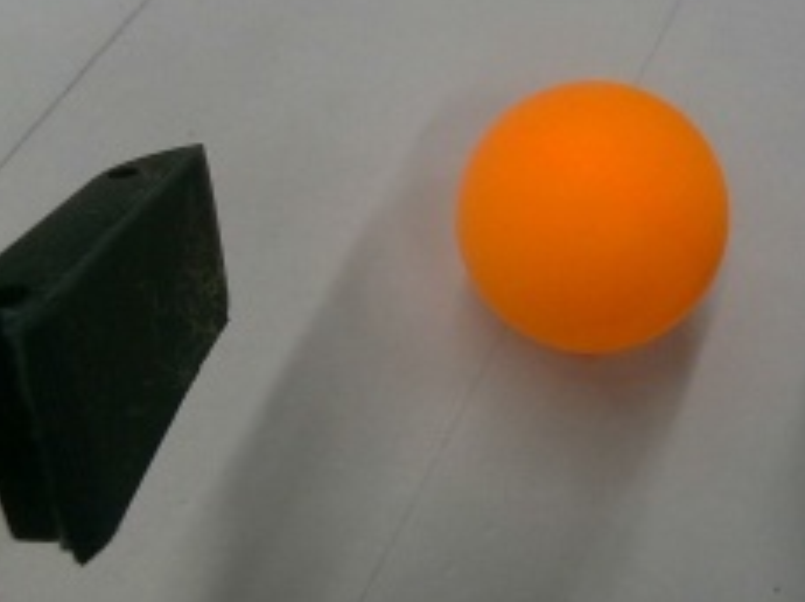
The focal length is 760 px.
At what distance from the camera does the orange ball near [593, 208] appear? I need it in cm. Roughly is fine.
The camera is 10 centimetres from the orange ball near [593, 208].
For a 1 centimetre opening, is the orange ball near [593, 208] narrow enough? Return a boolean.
false
